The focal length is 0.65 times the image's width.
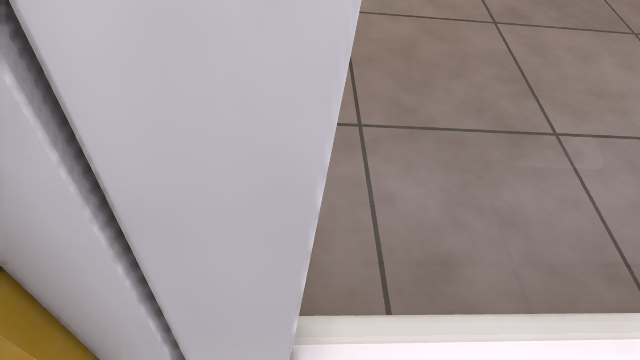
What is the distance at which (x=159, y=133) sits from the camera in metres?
0.12

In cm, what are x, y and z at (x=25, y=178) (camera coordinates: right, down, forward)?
(-8.6, 0.0, 12.3)

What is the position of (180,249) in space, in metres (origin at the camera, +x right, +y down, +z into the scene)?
(-0.056, 0.028, 0.170)

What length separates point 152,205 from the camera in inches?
5.70

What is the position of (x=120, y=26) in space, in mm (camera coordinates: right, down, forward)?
(-44, -34, 92)

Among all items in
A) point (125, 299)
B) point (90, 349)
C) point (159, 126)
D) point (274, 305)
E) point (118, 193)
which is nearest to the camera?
point (159, 126)

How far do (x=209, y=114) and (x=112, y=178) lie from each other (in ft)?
0.14

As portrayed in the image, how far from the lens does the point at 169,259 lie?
0.18 meters

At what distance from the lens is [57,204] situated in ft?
0.44

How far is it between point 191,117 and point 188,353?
8.59 inches

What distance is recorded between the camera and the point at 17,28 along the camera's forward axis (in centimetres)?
9.7

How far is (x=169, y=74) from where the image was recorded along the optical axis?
10.2 centimetres

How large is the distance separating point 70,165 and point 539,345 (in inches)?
15.06

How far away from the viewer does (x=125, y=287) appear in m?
0.18

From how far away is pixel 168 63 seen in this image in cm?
10.0

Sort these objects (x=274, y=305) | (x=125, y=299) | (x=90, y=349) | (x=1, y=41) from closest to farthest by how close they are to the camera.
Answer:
(x=1, y=41)
(x=125, y=299)
(x=274, y=305)
(x=90, y=349)

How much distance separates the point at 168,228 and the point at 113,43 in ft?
0.26

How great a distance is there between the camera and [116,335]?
0.23 meters

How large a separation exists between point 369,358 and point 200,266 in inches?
8.27

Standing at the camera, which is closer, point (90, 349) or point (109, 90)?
point (109, 90)

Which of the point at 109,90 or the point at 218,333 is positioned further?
the point at 218,333

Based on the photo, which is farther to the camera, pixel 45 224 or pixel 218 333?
pixel 218 333

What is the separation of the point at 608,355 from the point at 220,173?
1.290 feet
